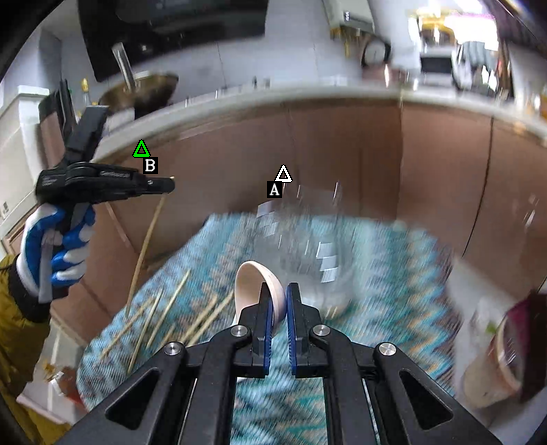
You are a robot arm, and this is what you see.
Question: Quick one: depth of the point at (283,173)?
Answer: Approx. 66.3 cm.

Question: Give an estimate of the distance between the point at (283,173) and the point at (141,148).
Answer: Approx. 43.0 cm.

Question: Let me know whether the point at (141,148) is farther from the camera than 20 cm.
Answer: Yes.

